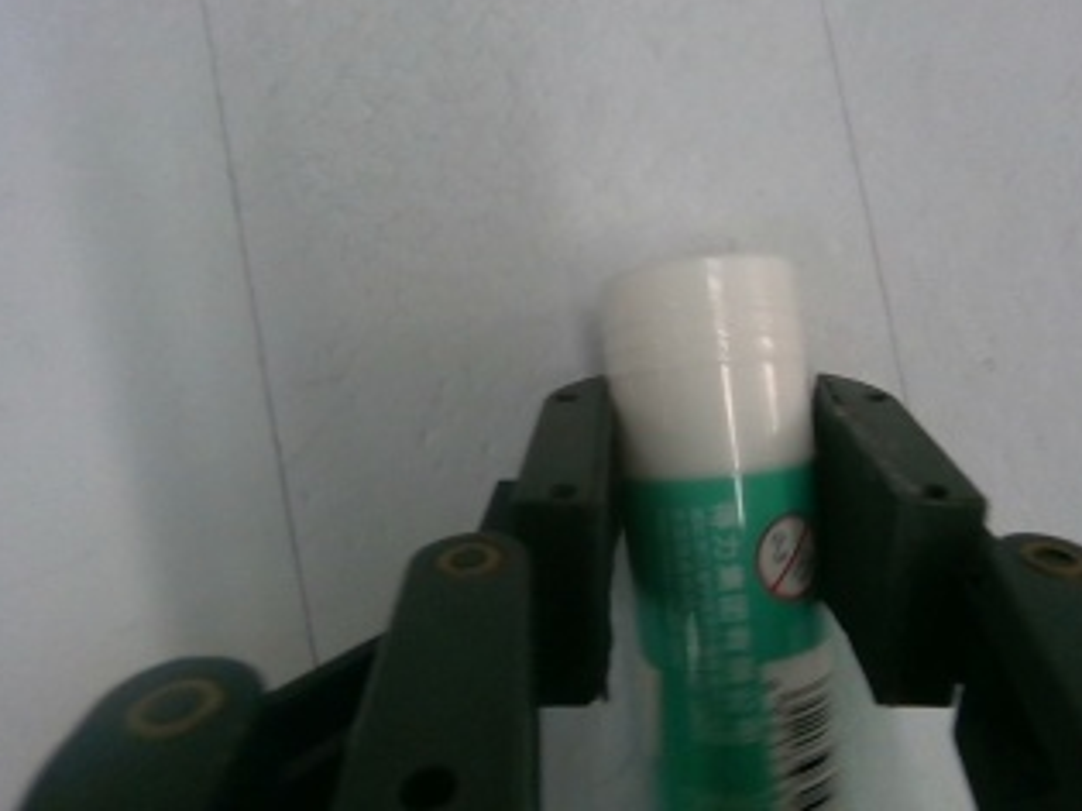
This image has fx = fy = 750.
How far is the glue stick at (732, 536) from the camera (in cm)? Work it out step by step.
Real span ≈ 2.1 cm
Edge pixels: (629, 549), (809, 528)
Span in pixels = √((809 − 629)² + (549 − 528)²) = 181 px
Distance = focal length × real span / span in pixels = 750 × 2.1 / 181 = 8.7 cm
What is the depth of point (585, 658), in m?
0.07
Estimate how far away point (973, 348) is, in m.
0.11
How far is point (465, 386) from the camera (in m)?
0.11
